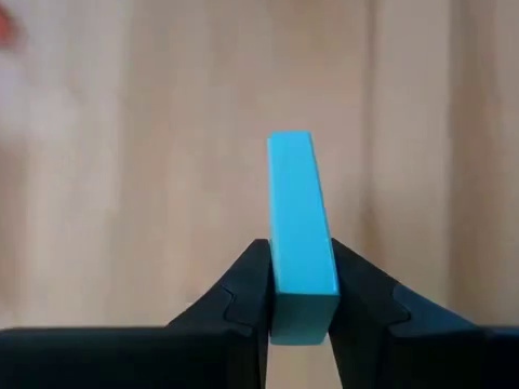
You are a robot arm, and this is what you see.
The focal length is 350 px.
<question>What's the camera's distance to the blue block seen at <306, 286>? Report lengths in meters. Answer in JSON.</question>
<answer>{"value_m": 0.078}</answer>
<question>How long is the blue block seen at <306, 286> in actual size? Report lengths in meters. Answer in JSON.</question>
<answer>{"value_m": 0.063}</answer>
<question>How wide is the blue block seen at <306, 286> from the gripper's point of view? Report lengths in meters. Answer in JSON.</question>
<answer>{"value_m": 0.015}</answer>
